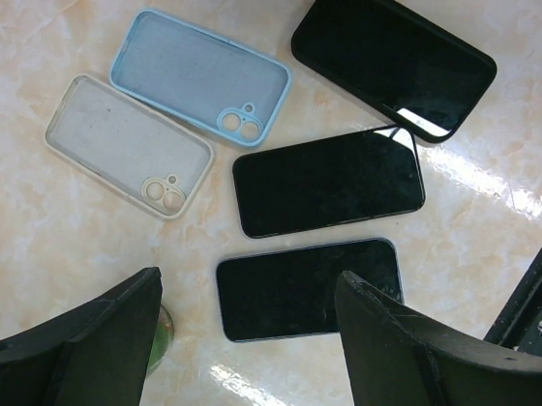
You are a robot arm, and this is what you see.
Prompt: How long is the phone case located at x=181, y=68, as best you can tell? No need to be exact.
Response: 0.15m.

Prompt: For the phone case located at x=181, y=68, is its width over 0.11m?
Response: No.

